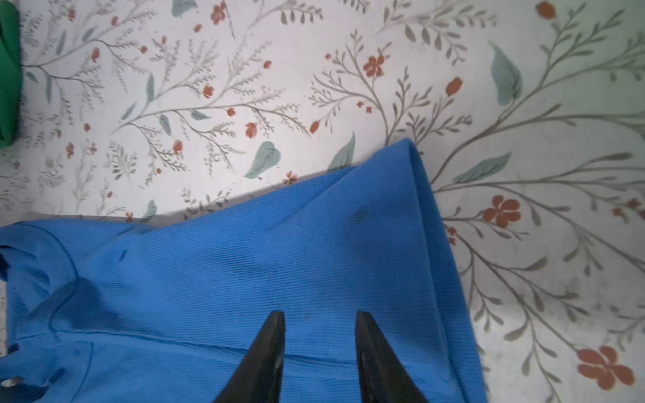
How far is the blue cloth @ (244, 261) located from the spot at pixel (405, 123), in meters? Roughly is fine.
Best guess: 0.14 m.

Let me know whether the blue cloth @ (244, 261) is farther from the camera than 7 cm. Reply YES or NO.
YES

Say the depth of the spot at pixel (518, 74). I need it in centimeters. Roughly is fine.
Maybe 12 cm.

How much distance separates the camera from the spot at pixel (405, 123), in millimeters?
134 mm or so.

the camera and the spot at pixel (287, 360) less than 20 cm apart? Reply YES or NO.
YES

